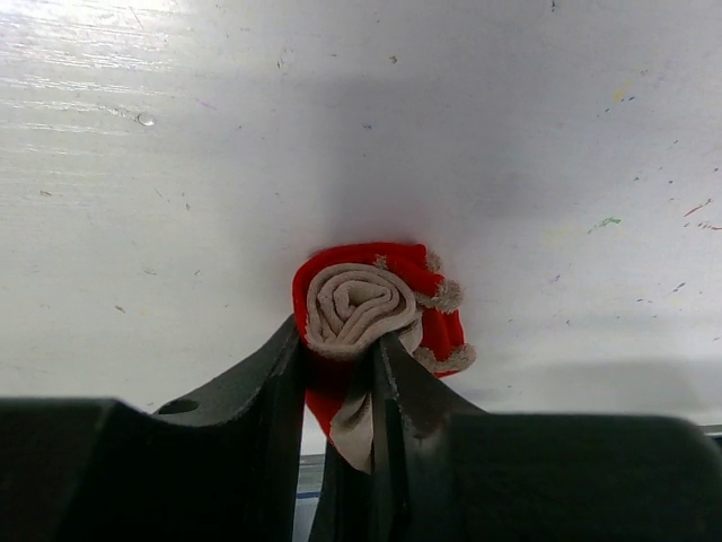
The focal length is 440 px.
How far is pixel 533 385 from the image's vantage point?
25.2cm

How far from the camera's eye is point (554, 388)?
0.855 ft

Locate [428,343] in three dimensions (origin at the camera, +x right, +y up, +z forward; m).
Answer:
(0.025, -0.025, 0.161)

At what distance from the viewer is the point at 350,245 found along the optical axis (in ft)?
0.470

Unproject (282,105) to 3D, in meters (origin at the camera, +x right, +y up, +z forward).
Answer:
(-0.018, 0.040, 0.104)

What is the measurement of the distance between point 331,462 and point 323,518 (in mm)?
19

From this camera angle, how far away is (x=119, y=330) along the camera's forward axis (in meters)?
0.164

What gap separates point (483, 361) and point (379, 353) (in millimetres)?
124

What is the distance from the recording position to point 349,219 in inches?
5.30

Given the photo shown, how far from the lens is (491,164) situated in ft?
0.409

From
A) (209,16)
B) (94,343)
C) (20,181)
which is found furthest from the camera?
(94,343)

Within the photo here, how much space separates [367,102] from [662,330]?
199mm

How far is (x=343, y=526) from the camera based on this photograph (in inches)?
6.03

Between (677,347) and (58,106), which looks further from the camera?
(677,347)

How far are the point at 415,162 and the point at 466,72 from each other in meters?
0.026

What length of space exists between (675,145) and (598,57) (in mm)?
45

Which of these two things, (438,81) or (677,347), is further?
(677,347)

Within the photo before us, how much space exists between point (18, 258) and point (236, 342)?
7.9cm

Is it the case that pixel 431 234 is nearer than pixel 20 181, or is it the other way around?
pixel 20 181

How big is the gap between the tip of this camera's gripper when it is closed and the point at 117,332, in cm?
8.7

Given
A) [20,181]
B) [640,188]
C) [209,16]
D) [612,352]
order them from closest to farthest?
[209,16] < [20,181] < [640,188] < [612,352]

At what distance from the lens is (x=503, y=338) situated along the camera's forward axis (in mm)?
204

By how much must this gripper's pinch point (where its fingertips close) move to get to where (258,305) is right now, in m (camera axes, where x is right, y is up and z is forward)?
(-0.031, 0.006, 0.013)

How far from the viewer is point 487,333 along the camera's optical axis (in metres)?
0.199

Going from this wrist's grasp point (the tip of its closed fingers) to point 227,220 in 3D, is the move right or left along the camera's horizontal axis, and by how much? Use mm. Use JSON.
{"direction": "left", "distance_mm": 33}

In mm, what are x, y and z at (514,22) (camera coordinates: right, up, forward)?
(34, 55, 95)

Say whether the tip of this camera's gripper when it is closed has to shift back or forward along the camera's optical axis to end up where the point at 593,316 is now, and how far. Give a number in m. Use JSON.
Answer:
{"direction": "forward", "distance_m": 0.049}
